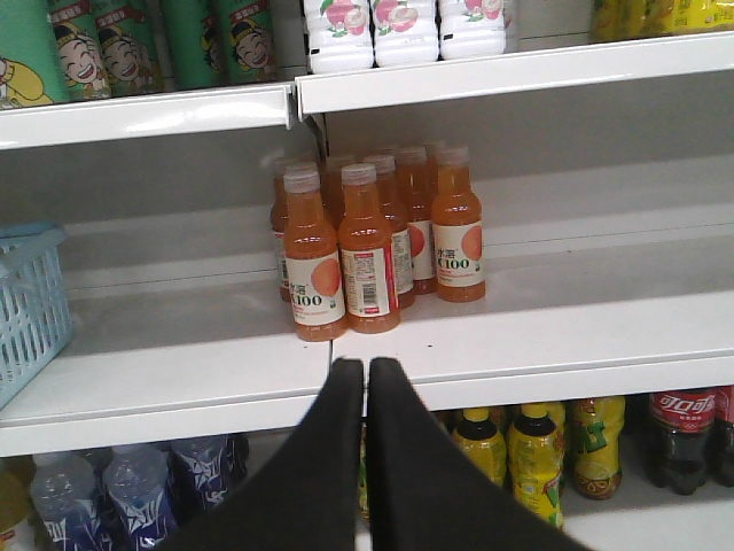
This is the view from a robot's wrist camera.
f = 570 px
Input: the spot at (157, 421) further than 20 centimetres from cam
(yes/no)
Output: yes
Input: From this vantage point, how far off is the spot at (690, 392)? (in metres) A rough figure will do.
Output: 0.73 metres
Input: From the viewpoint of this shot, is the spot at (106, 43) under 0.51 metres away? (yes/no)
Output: no
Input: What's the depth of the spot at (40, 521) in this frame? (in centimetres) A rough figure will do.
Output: 75 centimetres
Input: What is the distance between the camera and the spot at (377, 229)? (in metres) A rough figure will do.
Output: 0.65 metres
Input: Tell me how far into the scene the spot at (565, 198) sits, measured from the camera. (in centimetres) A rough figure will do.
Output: 86 centimetres
